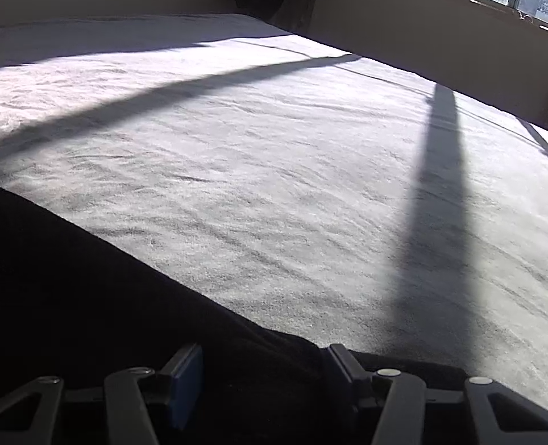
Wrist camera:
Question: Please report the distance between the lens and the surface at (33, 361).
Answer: 124 millimetres from the camera.

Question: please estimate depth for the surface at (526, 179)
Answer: About 568 millimetres.

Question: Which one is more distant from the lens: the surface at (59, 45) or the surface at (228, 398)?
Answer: Probably the surface at (59, 45).

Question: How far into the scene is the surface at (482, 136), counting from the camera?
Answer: 754 millimetres.

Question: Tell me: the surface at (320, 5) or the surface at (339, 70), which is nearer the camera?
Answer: Pretty sure it's the surface at (339, 70).

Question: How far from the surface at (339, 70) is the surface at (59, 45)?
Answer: I'd say 655 millimetres.

